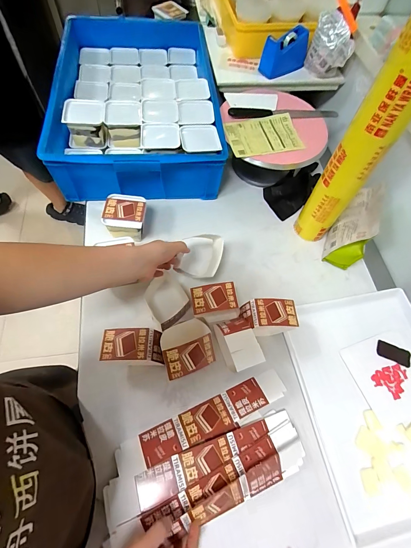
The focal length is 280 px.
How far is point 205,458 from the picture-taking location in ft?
1.642

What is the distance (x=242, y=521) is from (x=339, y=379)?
32.2cm

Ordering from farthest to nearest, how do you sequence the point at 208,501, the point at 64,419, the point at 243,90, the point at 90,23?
the point at 90,23 → the point at 243,90 → the point at 208,501 → the point at 64,419

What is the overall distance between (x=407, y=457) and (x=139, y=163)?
2.683 ft

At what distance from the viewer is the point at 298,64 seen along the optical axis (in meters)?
0.830

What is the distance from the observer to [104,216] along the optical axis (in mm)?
651

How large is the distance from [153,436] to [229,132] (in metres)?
0.719

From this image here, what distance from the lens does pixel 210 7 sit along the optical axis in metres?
0.978

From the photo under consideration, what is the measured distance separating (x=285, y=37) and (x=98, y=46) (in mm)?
615

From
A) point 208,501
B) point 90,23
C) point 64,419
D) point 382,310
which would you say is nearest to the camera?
point 64,419

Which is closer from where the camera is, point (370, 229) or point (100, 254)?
point (100, 254)

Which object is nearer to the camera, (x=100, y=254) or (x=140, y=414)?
(x=100, y=254)

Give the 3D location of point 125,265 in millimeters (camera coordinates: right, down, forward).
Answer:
(-129, -15, 450)

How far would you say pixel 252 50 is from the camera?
842mm

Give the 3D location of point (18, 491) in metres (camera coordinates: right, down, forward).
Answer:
(-0.177, 0.206, 0.263)

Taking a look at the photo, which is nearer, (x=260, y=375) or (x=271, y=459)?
(x=271, y=459)

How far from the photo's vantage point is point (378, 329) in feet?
2.121

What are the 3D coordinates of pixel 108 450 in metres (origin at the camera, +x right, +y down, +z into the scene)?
(-0.178, 0.324, 0.508)

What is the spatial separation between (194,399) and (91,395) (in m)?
0.203

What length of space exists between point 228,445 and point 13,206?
187.8 centimetres

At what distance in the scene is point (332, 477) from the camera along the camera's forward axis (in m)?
0.517

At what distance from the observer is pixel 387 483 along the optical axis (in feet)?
1.690

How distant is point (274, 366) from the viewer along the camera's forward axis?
608 mm
